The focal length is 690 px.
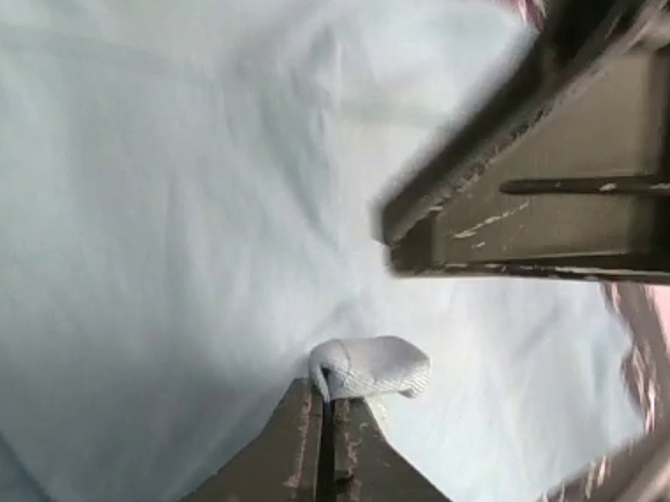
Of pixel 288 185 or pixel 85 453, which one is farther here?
pixel 288 185

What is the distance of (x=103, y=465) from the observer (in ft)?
0.750

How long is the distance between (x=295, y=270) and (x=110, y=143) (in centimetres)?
10.1

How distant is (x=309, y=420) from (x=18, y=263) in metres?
0.149

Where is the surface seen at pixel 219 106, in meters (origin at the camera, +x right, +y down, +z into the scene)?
(-0.052, -0.064, 0.314)

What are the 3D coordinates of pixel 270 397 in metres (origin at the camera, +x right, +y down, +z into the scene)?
(-0.028, 0.063, 0.293)

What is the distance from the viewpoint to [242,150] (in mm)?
317

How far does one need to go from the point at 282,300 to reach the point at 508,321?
22.1 cm

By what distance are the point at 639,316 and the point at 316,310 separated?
491 millimetres

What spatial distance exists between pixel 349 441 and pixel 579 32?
0.160 metres

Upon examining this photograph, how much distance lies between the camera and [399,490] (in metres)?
0.087

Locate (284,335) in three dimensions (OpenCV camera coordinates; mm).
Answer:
(-23, 38, 308)

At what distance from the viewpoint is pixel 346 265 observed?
1.152 feet

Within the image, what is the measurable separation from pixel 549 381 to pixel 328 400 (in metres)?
0.406

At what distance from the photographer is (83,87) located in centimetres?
26.4

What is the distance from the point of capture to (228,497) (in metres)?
0.084

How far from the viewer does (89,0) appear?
0.277 meters

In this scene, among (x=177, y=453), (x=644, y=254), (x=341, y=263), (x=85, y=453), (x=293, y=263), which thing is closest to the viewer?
(x=644, y=254)

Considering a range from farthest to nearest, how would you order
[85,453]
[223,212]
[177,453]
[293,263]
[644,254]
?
[293,263], [223,212], [177,453], [85,453], [644,254]

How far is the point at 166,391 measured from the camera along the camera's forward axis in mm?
255

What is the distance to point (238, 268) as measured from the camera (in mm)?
297

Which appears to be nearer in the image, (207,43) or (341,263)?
(207,43)

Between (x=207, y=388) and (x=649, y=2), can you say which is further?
(x=207, y=388)
